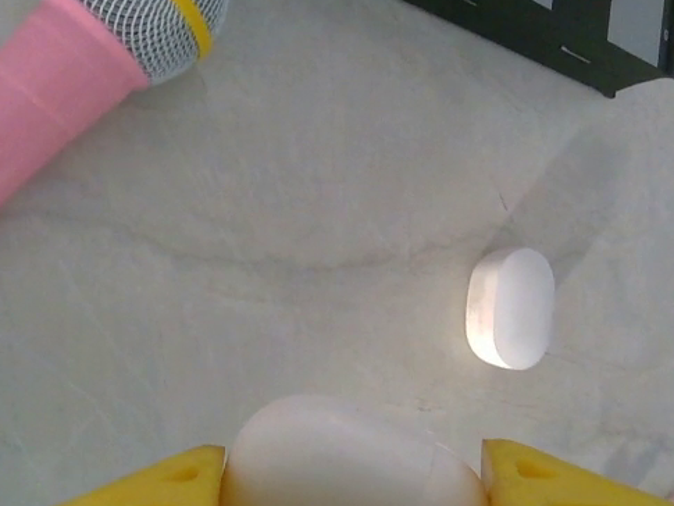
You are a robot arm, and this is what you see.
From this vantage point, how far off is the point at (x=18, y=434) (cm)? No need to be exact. 19 cm from the camera.
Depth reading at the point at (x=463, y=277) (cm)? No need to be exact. It's roughly 28 cm from the lens.
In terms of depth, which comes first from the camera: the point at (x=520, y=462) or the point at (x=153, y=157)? It looks like the point at (x=520, y=462) is nearer.
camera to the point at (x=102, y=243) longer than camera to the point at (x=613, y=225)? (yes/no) No.
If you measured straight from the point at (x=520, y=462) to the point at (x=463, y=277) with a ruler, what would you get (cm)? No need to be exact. Close to 20 cm.
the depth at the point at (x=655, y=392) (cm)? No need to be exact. 35 cm or so.
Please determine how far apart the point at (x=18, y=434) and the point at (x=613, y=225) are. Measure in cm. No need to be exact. I'd say 32 cm.
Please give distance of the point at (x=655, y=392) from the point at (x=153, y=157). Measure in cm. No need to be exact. Roughly 33 cm in a straight line.
